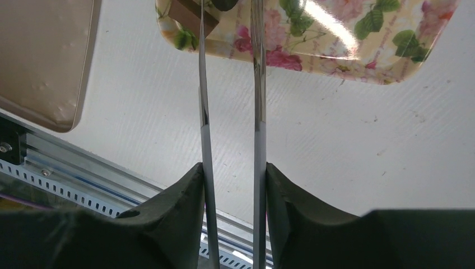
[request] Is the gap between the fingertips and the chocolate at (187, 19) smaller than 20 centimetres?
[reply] yes
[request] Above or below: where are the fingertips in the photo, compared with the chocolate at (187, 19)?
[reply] below
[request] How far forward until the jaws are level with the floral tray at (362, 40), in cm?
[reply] 10.2
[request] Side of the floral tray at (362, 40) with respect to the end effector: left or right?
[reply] right
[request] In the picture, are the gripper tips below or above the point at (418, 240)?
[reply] above
